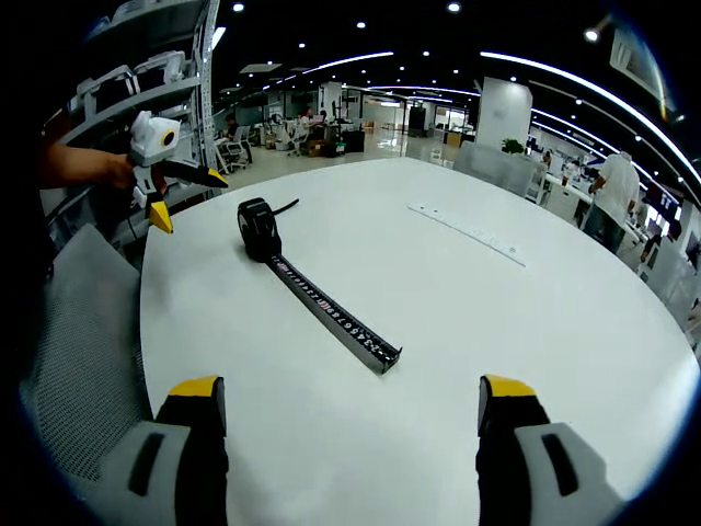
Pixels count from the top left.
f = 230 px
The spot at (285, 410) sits 0.171 metres from the camera.
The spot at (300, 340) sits 0.233 metres from the camera.
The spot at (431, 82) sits 4.452 metres from the camera.
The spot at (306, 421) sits 0.165 metres from the camera.
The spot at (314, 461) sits 0.136 metres from the camera.
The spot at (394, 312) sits 0.268 metres from the camera.
